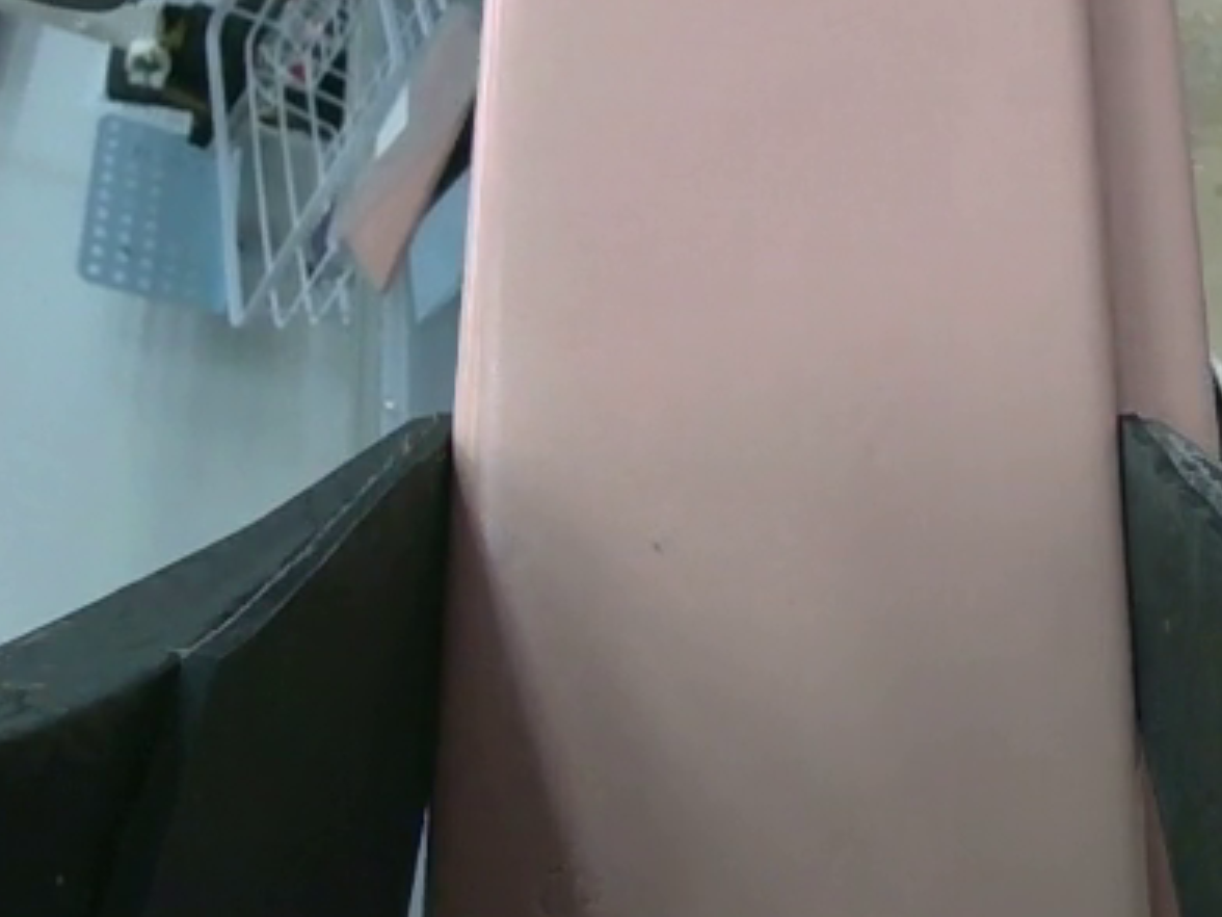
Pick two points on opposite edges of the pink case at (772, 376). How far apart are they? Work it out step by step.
Real size ≈ 8.2 cm
Edges: (460, 363), (1210, 396)
Apparent size = √((1210 − 460)² + (396 − 363)²) = 751 px
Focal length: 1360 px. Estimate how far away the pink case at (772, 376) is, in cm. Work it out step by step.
Distance from the camera = focal length × real size / apparent size = 1360 × 8.2 / 751 = 14.8 cm
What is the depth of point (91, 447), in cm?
237.2
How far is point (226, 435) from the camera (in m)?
2.514
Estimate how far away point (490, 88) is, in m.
0.147
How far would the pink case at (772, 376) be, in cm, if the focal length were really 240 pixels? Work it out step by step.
Distance from the camera = focal length × real size / apparent size = 240 × 8.2 / 751 = 2.6 cm
